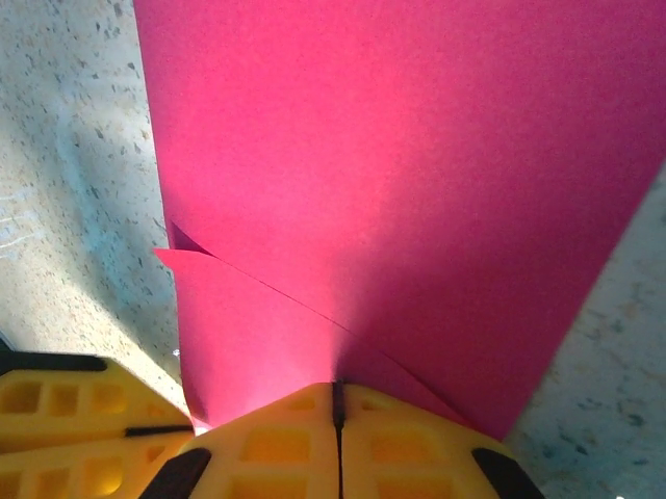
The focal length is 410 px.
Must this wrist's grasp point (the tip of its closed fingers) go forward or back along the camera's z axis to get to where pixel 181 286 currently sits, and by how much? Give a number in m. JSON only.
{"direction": "forward", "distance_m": 0.030}

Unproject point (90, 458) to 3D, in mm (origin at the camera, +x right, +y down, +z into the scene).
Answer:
(-69, 58, 114)

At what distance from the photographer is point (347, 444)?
64mm

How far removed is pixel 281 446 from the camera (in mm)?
71

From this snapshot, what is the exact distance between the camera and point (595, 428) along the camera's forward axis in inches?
2.31

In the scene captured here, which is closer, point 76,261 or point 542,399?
point 542,399

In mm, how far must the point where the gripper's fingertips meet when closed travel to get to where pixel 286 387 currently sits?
20

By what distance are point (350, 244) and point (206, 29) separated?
49 millimetres

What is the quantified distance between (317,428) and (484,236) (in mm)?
42

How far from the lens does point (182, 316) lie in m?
0.131

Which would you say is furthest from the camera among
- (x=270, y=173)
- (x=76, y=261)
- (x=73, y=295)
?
(x=73, y=295)

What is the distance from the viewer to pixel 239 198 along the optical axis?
0.091m

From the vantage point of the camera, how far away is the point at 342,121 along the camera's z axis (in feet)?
0.219

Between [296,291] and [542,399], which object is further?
[296,291]

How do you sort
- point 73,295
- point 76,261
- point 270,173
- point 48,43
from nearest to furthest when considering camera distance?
point 270,173 < point 48,43 < point 76,261 < point 73,295

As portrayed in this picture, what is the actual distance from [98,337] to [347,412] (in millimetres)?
181

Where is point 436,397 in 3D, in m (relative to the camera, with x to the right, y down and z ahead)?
(0.019, 0.027, 0.077)

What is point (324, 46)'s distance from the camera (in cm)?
6.3

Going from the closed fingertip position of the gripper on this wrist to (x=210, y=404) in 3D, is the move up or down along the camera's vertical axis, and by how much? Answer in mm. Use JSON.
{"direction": "down", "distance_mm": 18}

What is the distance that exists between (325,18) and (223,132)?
0.035m

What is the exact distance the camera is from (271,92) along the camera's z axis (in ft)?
0.240

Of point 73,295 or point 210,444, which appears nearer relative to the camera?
point 210,444

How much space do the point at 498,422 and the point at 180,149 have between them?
8.9cm

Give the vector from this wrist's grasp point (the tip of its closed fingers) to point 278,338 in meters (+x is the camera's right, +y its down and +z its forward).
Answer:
(-0.015, -0.013, 0.009)

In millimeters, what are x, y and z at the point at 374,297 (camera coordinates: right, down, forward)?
(8, 8, 78)

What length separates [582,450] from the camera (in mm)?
61

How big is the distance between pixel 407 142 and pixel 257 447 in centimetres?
5.6
